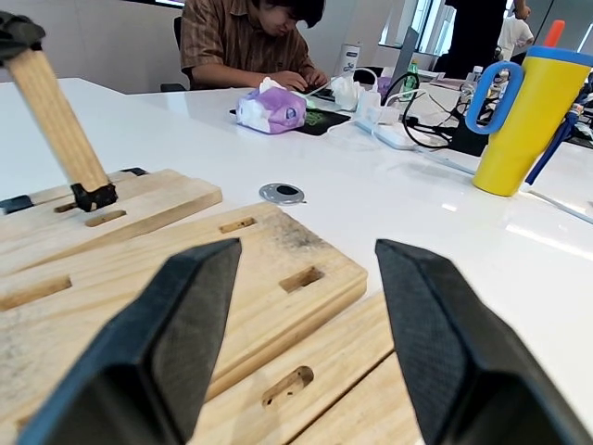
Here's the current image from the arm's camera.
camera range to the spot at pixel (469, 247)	32.0 cm
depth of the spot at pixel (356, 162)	50.8 cm
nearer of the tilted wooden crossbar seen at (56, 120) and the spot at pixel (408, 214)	the tilted wooden crossbar seen at (56, 120)
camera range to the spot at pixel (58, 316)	15.6 cm
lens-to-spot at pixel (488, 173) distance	46.1 cm
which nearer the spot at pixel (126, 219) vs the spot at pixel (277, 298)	the spot at pixel (277, 298)
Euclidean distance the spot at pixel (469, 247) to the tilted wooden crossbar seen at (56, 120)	39.9 cm
